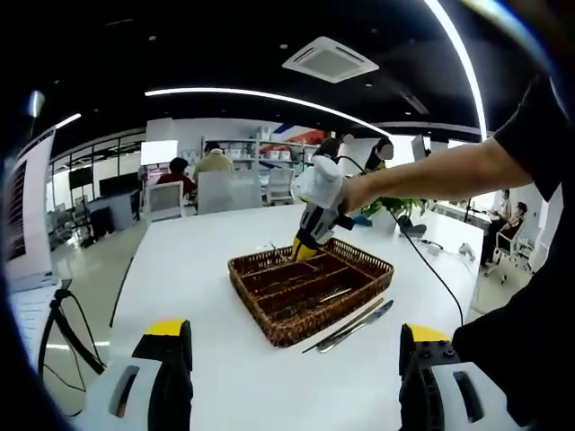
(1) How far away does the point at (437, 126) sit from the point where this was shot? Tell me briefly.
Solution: 328.1 cm, roughly.
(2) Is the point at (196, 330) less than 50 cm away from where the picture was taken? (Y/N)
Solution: Y.
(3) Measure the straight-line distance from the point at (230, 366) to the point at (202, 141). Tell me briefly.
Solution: They're about 547.6 cm apart.
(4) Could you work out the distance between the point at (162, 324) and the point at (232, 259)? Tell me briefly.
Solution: It's about 38.4 cm.
